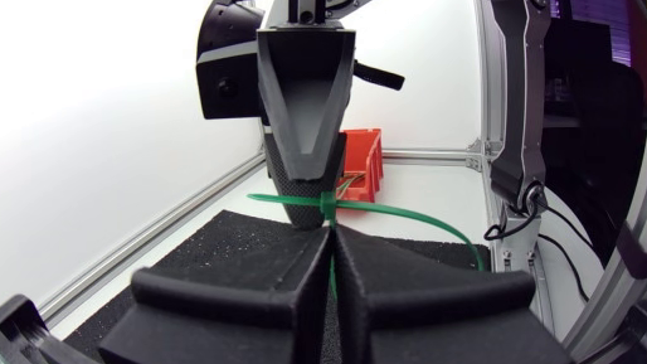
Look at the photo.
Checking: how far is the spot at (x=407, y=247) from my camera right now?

46.8cm

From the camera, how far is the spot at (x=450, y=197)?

60.4cm

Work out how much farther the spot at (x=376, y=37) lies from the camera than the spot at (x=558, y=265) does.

38.4cm

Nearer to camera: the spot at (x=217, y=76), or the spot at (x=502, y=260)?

the spot at (x=217, y=76)

